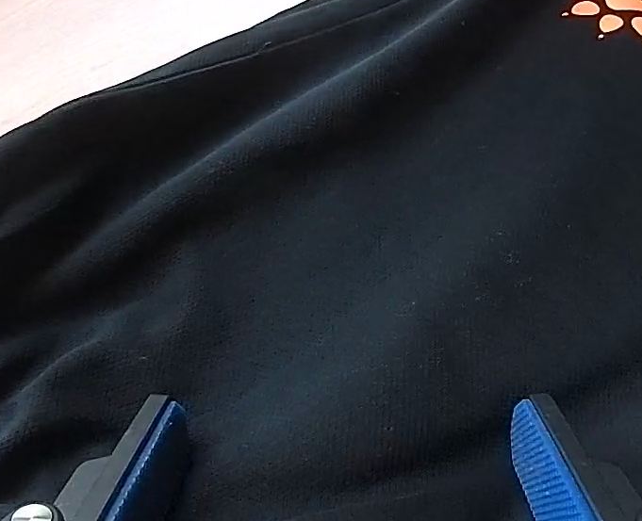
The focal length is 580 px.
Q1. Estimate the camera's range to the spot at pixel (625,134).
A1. around 161 mm

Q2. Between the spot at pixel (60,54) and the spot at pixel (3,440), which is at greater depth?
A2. the spot at pixel (60,54)

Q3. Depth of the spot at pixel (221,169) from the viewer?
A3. around 165 mm

